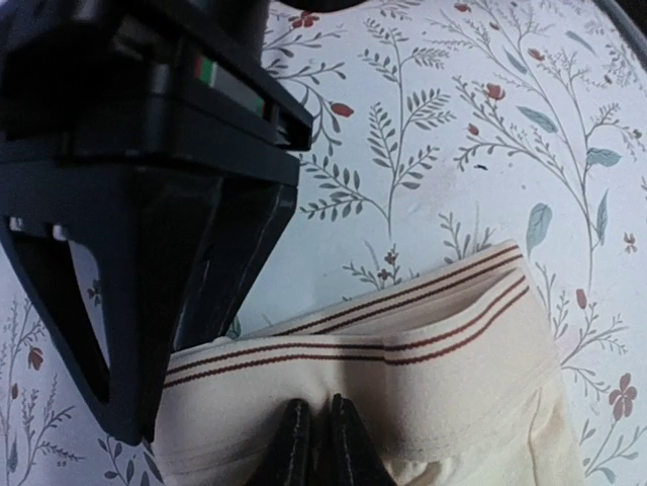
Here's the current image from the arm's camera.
> Taking 20 centimetres as the threshold, is the waistband @ (425,339) beyond it from the camera?
No.
> What distance separates the waistband @ (425,339) from the spot at (579,66)? Answer in centimetres. Reply in plain English.
Looks like 20.4 centimetres.
> For this image, determine the depth of the spot at (245,267). Answer in centimetres. Reply in plain English.
Roughly 9.1 centimetres from the viewpoint.
> depth from camera for the spot at (189,390)
Answer in centimetres. Reply in plain English.
The camera is 9.0 centimetres from the spot at (189,390).
> camera to the spot at (581,220) distance pls
Answer in centimetres. Reply in plain English.
I'd say 12.1 centimetres.
> What's the distance from my viewpoint to the spot at (534,188)? Answer in centimetres. Reply in plain English.
I'd estimate 12.8 centimetres.
> From the spot at (341,257), how far is the spot at (245,267)? Answer in centimetres. Reply in plain English.
Looks like 4.3 centimetres.
